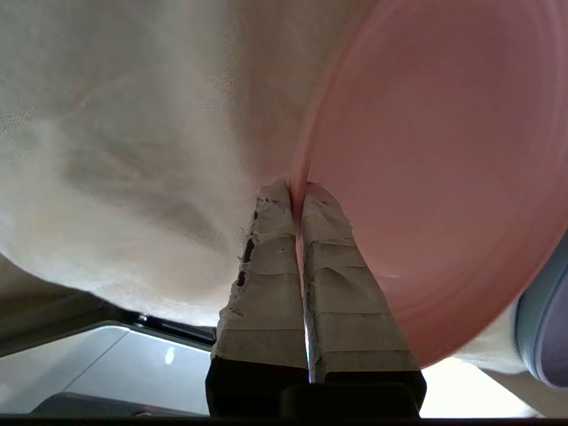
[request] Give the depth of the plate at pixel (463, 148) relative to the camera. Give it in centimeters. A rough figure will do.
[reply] 21 centimeters.
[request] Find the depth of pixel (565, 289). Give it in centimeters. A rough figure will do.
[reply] 34 centimeters.
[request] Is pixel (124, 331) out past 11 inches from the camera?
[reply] Yes.
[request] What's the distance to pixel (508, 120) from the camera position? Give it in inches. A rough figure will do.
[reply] 8 inches.
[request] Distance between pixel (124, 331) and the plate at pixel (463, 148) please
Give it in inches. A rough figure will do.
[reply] 15 inches.
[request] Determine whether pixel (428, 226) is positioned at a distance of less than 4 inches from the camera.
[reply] No.
